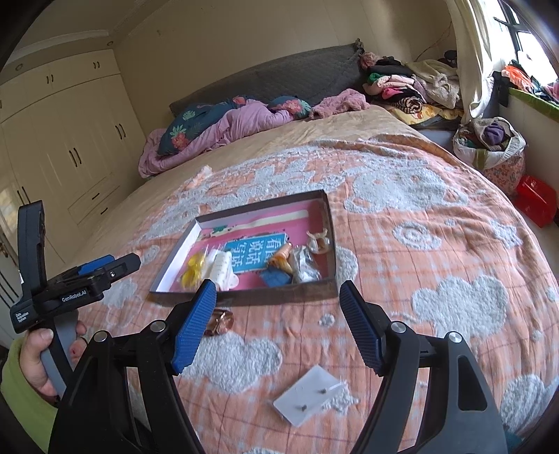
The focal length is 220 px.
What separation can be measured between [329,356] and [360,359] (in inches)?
1.37

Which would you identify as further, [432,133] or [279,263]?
[432,133]

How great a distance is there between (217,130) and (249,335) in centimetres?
154.0

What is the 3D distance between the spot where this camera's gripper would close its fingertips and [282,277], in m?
0.148

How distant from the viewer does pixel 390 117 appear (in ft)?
2.950

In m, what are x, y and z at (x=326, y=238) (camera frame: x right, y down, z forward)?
(0.070, 0.013, 0.301)

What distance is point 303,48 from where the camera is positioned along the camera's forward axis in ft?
5.106

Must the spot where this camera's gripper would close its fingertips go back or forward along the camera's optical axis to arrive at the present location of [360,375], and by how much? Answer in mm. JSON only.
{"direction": "forward", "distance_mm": 36}

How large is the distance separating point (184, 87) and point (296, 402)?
2.826 meters

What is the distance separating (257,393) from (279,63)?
7.461 feet

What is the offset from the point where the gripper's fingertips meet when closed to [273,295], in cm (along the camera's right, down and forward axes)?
(-0.7, 4.7, 13.3)

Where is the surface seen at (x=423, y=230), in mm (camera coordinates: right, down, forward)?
(229, 1, 280)

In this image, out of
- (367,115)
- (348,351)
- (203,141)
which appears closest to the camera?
(348,351)

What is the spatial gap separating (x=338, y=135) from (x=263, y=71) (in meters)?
1.443

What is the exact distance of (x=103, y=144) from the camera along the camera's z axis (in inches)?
70.22

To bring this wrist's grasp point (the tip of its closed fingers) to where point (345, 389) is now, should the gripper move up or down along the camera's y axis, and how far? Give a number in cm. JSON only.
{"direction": "down", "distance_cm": 12.0}

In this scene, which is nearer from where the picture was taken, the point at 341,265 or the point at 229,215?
the point at 341,265

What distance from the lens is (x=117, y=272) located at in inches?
6.37

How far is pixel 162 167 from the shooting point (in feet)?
4.962

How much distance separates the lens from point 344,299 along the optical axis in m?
0.105

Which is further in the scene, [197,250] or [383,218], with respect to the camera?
[197,250]

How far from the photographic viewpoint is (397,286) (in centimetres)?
22.7

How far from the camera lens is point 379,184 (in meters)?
0.430

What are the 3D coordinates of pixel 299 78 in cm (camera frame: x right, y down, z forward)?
(20.5, -140.0, 162.0)

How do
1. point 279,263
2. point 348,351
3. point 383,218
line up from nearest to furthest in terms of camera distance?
1. point 348,351
2. point 279,263
3. point 383,218

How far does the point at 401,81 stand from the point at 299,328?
66.31 inches

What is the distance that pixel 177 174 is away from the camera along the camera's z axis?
126.2 centimetres
